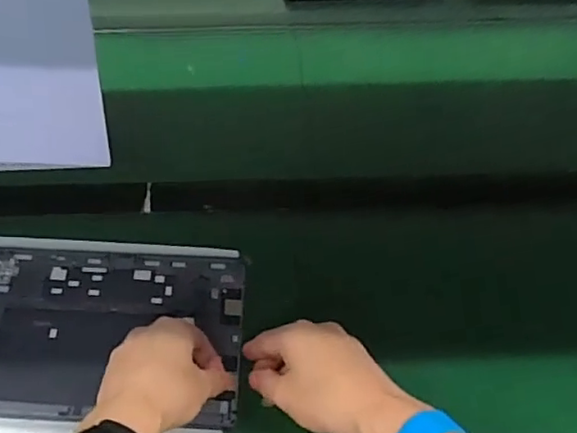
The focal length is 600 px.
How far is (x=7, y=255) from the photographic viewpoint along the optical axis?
21.53 inches

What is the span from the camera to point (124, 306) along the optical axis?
52.2 cm

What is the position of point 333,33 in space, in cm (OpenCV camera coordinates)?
(5.5, -24.2, 84.9)

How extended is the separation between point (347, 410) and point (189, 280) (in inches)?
8.93

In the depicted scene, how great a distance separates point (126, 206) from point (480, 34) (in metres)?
0.564

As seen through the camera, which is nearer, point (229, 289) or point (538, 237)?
point (229, 289)

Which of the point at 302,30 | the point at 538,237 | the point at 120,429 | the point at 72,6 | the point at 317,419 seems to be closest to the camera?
the point at 120,429

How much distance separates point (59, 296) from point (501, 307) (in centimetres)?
74.6

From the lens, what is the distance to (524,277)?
1.005 meters

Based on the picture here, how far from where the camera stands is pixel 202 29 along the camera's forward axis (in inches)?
32.98

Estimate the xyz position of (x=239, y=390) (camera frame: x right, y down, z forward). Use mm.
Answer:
(-41, 142, 476)

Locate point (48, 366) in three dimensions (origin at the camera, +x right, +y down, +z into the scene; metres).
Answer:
(-0.202, 0.126, 0.478)

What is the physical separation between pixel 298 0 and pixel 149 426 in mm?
706

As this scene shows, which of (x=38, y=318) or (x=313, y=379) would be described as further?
(x=38, y=318)

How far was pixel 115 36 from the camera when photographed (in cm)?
78.9

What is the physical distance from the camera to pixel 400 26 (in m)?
0.894

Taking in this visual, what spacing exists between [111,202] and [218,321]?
215 millimetres

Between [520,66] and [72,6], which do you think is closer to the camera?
[72,6]

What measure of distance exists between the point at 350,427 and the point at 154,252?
10.92 inches

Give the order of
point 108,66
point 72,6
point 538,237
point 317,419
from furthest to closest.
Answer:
point 538,237
point 108,66
point 72,6
point 317,419

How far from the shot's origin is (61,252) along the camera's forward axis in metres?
0.554

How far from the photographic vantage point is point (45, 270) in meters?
0.541

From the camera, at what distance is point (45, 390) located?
46.5cm
